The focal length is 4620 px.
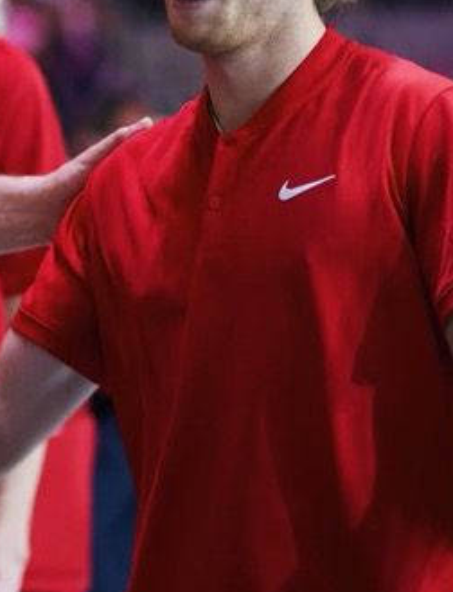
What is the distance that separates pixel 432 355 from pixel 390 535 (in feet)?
0.73

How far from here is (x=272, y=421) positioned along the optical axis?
555cm

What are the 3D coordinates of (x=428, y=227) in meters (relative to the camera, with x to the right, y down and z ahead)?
(0.24, -0.08, 5.47)

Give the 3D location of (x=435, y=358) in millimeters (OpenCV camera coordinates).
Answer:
(249, 75, 5510)

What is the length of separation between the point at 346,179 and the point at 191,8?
0.45 m

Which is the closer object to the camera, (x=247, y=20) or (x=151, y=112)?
(x=247, y=20)

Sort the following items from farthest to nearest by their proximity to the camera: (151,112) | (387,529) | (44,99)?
1. (151,112)
2. (44,99)
3. (387,529)

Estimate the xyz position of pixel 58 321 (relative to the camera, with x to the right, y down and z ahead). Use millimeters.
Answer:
(-224, 34, 6160)

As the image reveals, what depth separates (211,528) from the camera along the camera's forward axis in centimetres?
559

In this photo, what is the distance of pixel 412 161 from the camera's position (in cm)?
556

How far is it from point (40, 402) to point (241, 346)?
791mm

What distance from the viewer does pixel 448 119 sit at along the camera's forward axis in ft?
18.2

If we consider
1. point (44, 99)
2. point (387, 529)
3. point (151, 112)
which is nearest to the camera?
point (387, 529)

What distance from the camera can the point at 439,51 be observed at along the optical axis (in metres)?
24.5

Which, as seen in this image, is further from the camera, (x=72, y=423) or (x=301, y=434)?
(x=72, y=423)

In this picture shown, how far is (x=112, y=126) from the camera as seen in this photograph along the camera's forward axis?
16.1 m

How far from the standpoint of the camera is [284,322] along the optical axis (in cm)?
558

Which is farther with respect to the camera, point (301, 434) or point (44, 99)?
point (44, 99)

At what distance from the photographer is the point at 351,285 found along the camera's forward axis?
554 cm

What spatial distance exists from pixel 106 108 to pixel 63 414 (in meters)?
11.8

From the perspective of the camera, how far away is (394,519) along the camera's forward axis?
5471mm

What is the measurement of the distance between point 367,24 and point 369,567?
19.4 meters

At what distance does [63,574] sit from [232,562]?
3.65m
